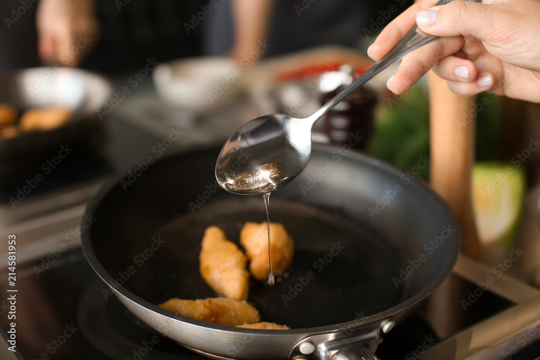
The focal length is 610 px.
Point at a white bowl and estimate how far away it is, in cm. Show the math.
Position in the image: (197, 82)
Endpoints: (155, 84), (238, 80)
Apparent span = sqrt((238 - 155)**2 + (84 - 80)**2) = 83 px
Real span ~ 12.4 cm
Distance from the camera = focal length * real span / apparent span = 610 * 12.4 / 83 = 91.1 cm
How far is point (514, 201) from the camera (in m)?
0.719
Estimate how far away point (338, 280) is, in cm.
55.9
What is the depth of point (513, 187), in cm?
72.1
